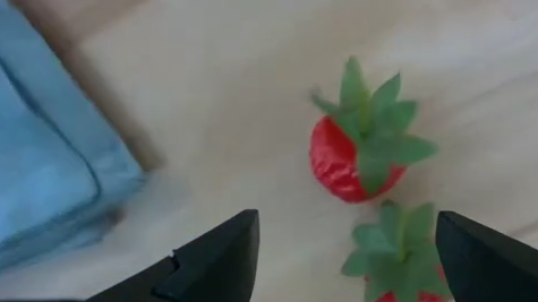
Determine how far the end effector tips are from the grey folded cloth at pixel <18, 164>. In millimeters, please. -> about 114 millimeters
